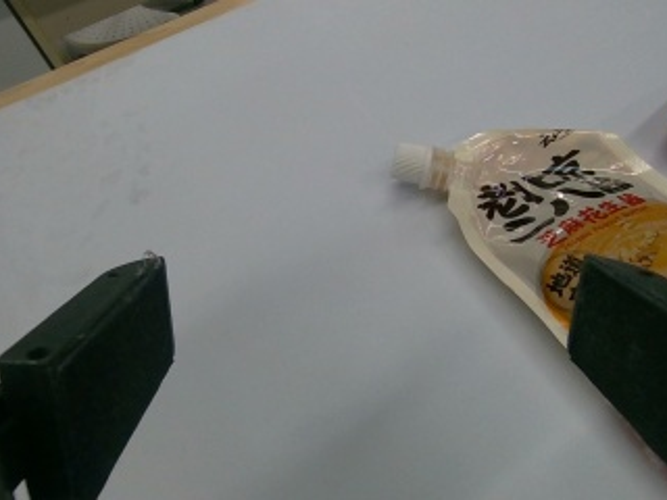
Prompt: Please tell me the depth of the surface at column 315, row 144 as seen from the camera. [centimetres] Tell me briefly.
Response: It's about 25.5cm away.

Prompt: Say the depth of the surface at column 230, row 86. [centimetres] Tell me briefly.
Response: About 30.9cm from the camera.

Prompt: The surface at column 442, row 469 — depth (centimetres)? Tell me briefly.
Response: Its depth is about 14.2cm.

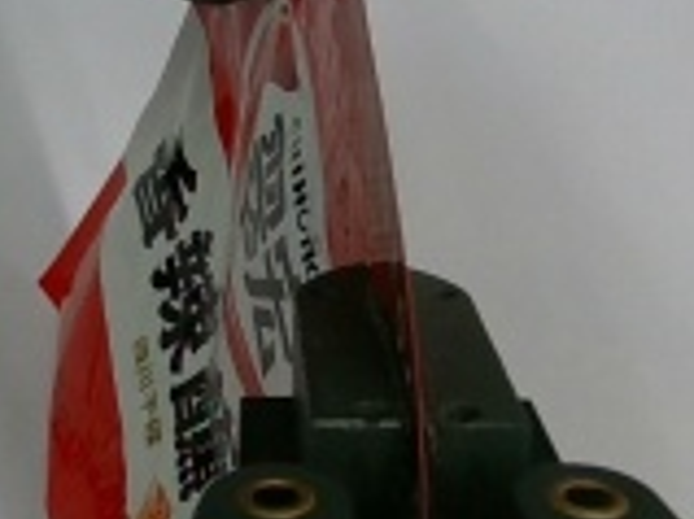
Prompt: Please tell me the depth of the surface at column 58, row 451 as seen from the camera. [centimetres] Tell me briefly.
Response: It's about 25.3cm away.

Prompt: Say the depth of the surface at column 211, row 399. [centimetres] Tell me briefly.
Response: About 18.0cm from the camera.

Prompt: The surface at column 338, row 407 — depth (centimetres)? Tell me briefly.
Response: Its depth is about 8.3cm.

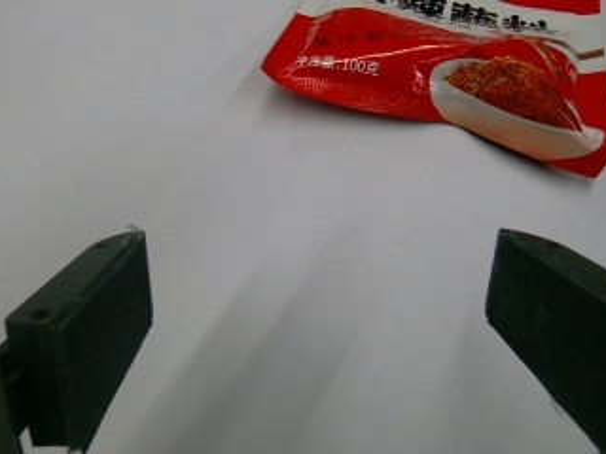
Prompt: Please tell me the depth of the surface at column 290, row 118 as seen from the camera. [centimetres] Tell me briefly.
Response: It's about 18.8cm away.

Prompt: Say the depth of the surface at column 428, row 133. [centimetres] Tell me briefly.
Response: About 19.1cm from the camera.

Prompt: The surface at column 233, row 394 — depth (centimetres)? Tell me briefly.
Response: Its depth is about 12.8cm.

